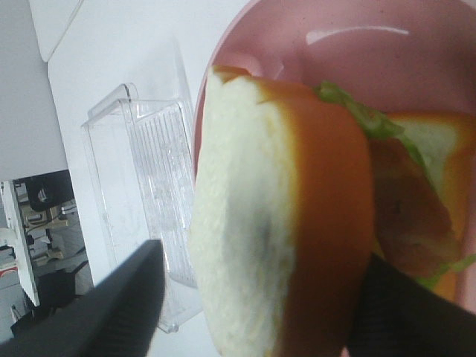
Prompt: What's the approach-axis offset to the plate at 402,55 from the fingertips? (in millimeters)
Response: 45 millimeters

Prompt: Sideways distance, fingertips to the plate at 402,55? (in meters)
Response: right by 0.063 meters

